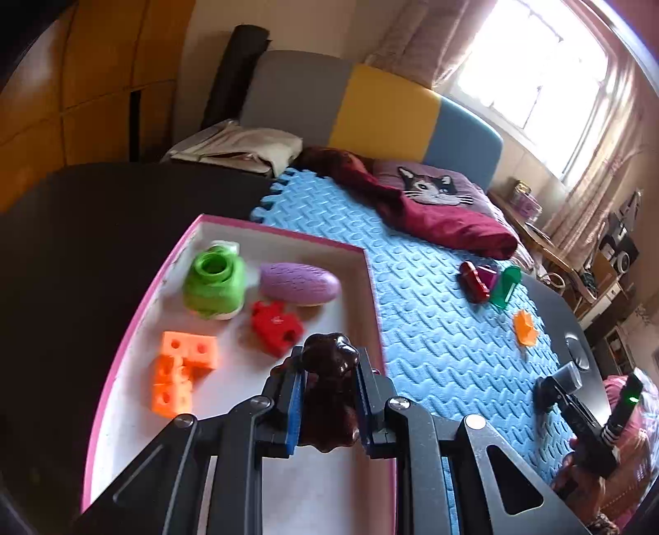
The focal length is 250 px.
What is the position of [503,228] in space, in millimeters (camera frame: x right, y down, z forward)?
(373, -126, 429)

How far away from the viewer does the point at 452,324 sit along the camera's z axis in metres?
0.282

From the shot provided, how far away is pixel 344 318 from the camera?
0.237 meters

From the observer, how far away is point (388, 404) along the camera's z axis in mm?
77

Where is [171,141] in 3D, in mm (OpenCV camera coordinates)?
(-853, -800, 1019)

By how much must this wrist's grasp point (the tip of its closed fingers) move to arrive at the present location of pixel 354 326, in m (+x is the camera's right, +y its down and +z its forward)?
(0.026, 0.002, 0.103)

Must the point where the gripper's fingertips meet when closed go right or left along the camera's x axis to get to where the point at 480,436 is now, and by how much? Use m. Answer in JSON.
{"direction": "right", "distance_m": 0.046}

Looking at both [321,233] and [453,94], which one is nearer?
[321,233]

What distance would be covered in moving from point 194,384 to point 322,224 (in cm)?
26.3

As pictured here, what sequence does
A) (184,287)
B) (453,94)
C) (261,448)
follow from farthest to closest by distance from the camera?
1. (453,94)
2. (184,287)
3. (261,448)

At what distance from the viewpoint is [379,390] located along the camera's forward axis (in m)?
0.087

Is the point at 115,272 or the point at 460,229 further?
the point at 460,229

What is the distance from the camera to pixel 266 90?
0.734m

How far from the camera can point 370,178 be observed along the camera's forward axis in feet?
1.465

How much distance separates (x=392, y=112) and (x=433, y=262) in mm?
758

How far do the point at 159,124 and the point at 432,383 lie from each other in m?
1.433

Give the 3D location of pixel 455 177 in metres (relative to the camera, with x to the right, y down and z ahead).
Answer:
(0.473, -0.406, 0.783)

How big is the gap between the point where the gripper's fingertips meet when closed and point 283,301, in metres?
0.094

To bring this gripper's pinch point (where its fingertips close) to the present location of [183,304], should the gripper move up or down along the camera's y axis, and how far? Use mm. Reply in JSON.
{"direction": "up", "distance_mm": 21}

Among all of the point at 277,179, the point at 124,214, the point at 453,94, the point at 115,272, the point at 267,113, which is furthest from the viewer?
the point at 453,94

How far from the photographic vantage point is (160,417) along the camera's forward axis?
12.9 cm

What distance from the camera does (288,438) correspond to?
0.067m

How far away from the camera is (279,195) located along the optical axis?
1.213 feet

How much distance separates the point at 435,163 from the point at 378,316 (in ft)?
3.102

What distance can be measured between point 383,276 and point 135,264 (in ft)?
0.986

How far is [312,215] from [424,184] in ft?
1.904

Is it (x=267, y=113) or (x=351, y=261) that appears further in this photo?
(x=267, y=113)
